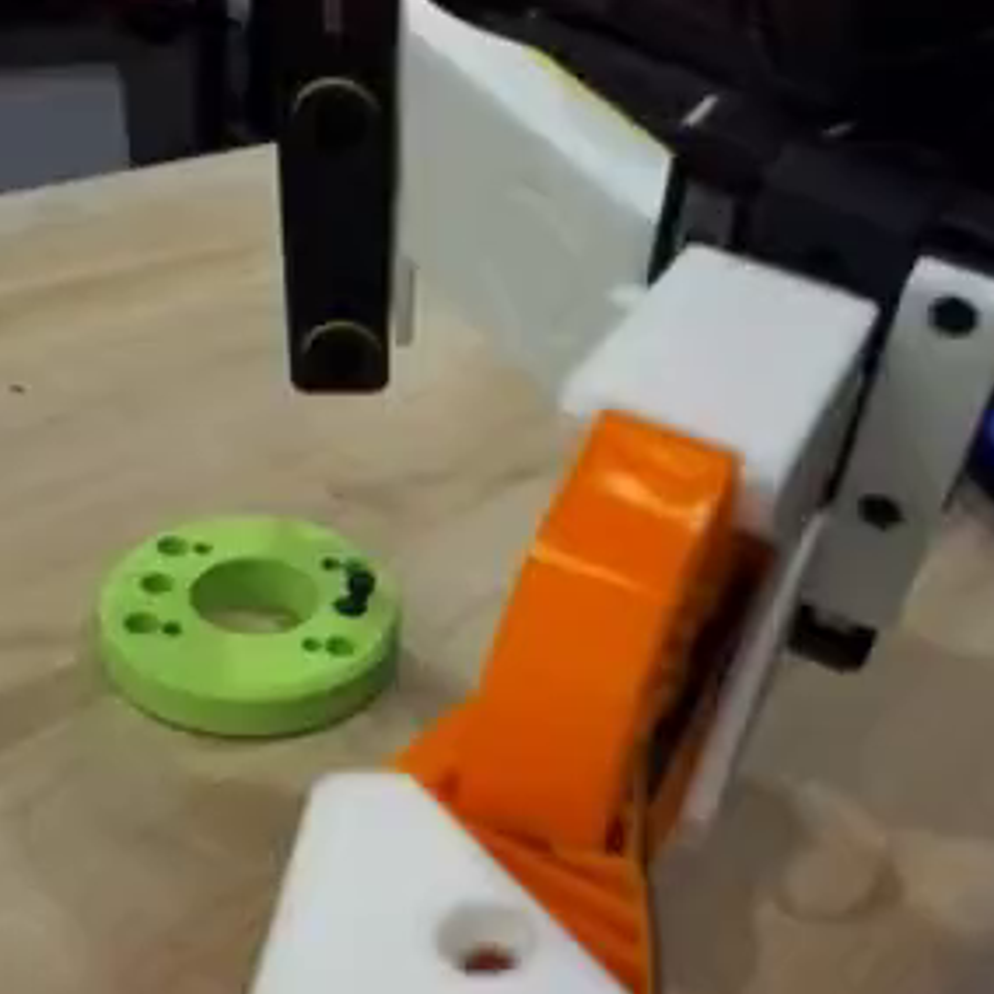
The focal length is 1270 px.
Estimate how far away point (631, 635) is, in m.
0.136
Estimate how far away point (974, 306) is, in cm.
20.7
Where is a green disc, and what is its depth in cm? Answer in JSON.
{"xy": [246, 617], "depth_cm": 40.4}
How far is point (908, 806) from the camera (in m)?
0.404
